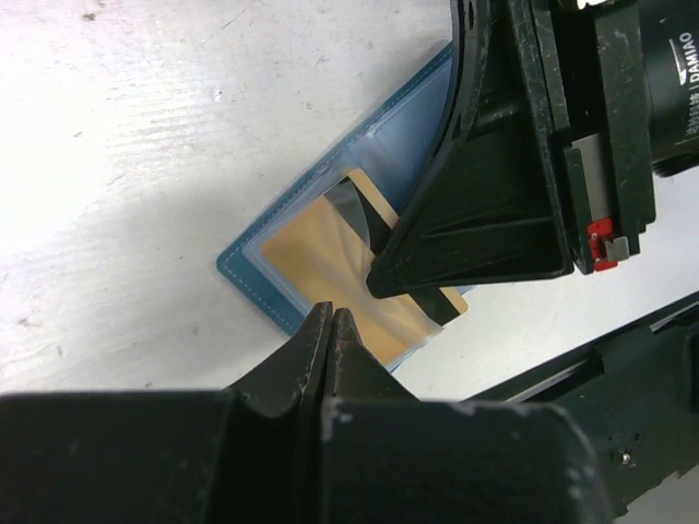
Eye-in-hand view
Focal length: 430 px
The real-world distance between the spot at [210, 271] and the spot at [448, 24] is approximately 159 mm.
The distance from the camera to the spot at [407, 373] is 231 mm.
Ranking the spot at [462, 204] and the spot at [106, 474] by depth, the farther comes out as the spot at [462, 204].
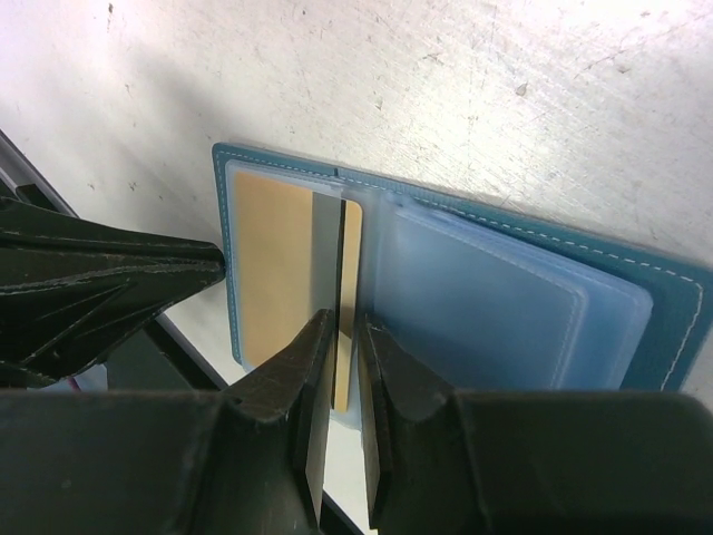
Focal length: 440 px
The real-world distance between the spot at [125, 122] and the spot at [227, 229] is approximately 90 mm.
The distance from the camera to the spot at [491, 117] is 107 mm.
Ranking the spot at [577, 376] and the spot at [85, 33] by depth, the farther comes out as the spot at [85, 33].
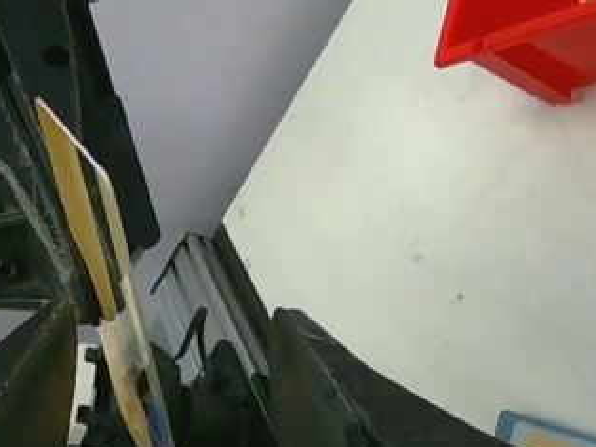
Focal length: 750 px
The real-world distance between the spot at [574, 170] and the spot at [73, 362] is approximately 384 mm.
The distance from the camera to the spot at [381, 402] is 95 mm.
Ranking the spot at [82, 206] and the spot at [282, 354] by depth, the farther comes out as the spot at [82, 206].
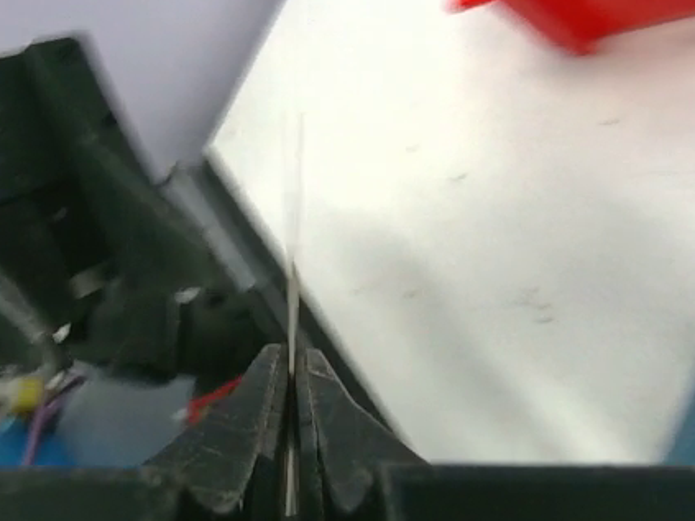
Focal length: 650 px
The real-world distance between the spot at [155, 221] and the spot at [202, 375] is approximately 336 mm.
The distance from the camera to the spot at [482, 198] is 396 mm.
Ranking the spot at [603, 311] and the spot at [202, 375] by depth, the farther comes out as the spot at [202, 375].
